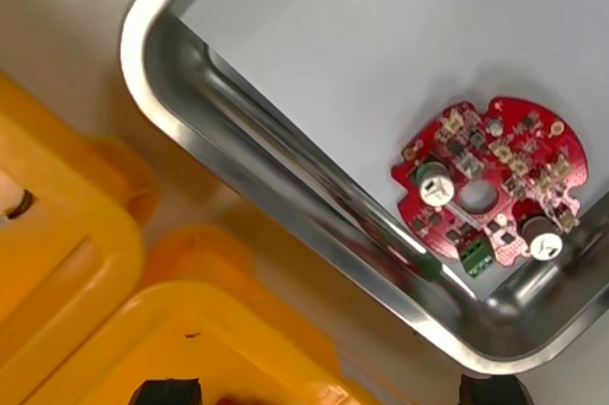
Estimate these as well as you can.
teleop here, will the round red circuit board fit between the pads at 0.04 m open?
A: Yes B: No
B
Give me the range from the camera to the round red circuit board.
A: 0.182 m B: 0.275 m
B
